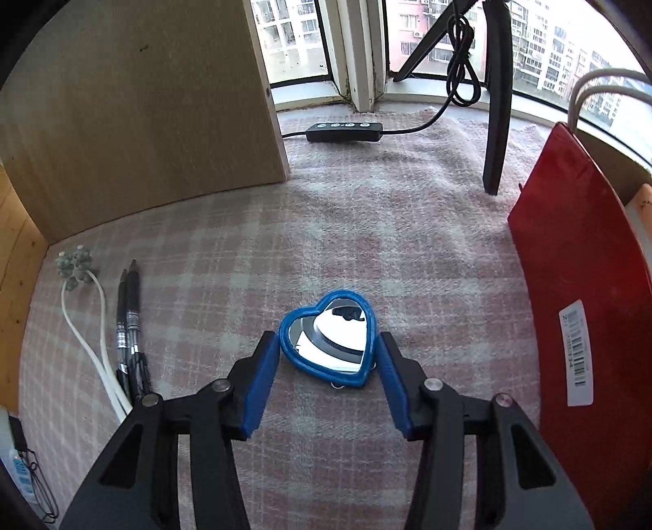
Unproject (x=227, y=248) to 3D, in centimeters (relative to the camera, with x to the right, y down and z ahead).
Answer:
(-7.2, -1.7, 17.1)

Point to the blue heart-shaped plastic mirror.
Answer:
(329, 338)

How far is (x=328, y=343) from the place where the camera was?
12.5 cm

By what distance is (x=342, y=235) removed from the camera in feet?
0.526

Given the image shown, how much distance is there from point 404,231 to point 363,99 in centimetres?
16.9

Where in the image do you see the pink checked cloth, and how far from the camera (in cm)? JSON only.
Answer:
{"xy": [366, 228], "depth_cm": 16.0}

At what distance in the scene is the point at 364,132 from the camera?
0.187 meters

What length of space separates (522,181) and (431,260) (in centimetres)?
13.3

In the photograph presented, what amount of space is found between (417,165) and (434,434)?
0.189 metres

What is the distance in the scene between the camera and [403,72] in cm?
20.5

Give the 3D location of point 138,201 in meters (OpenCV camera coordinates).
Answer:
(-0.202, -0.075, 0.205)

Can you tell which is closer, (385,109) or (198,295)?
(198,295)

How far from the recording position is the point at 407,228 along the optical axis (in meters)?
0.156

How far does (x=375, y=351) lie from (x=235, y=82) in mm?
186

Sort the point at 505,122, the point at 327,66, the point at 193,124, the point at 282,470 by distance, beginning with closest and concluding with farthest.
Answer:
1. the point at 282,470
2. the point at 505,122
3. the point at 193,124
4. the point at 327,66

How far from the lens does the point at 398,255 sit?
5.85 inches

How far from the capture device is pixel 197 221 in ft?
0.621

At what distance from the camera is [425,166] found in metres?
0.180

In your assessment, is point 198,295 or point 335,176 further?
point 335,176
